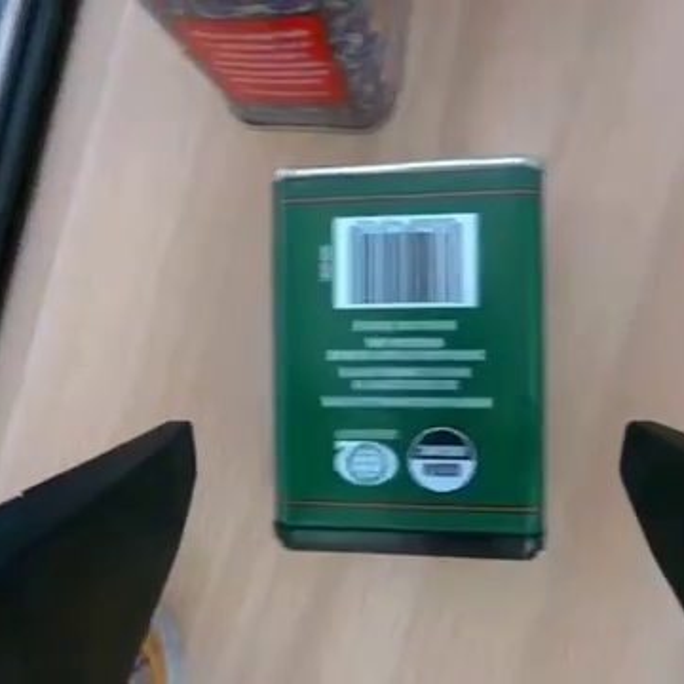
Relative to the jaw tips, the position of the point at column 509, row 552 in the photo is lower.
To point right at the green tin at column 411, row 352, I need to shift 0.005 m right and 0.012 m up.
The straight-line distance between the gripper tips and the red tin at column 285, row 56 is 0.078 m.
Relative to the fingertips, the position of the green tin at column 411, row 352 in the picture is higher.
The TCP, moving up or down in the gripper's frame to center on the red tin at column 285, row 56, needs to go 0.068 m up.
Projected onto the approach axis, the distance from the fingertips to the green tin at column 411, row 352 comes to 0.020 m.
